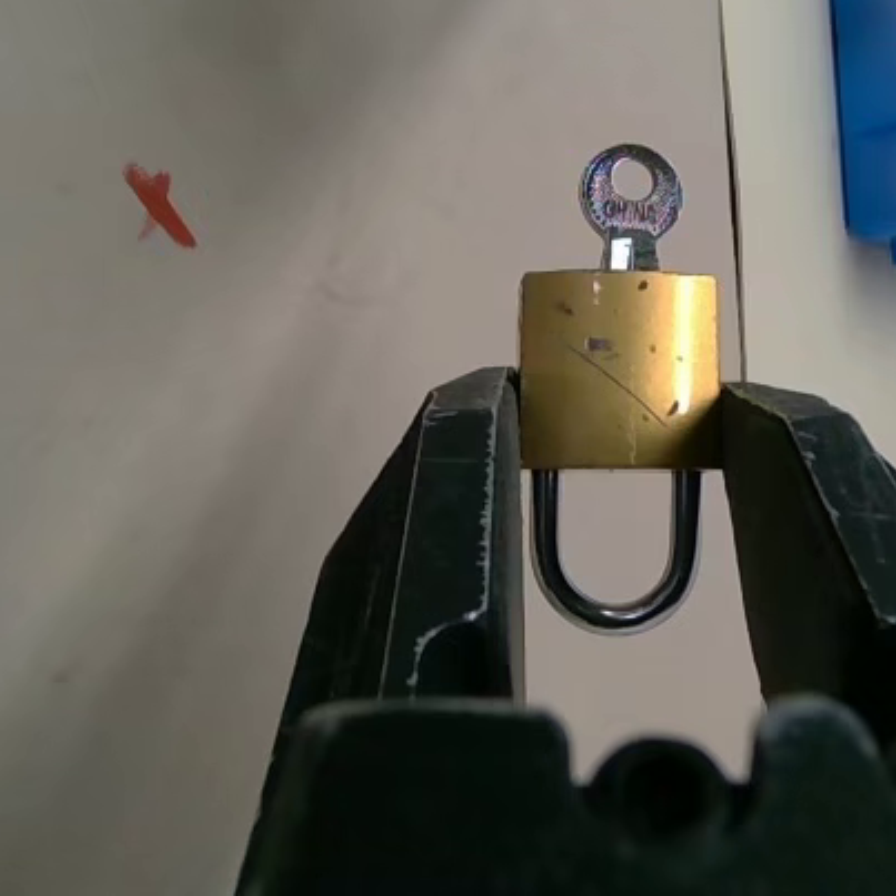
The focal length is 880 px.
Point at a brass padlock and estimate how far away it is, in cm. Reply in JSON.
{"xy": [621, 383], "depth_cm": 10.1}
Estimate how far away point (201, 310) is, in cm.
15.3
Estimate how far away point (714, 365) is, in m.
0.105
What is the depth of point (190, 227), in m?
0.153
